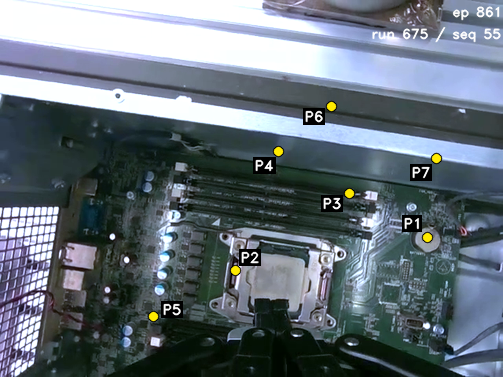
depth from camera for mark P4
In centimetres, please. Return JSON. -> {"answer_cm": 20.1}
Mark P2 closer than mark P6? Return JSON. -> {"answer": false}
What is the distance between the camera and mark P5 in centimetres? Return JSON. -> {"answer_cm": 25.2}
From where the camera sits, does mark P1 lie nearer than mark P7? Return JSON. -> {"answer": false}
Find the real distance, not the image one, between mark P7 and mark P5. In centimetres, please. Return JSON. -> {"answer_cm": 23.3}
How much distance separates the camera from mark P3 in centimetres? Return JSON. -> {"answer_cm": 25.0}
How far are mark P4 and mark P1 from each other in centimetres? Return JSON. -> {"answer_cm": 14.5}
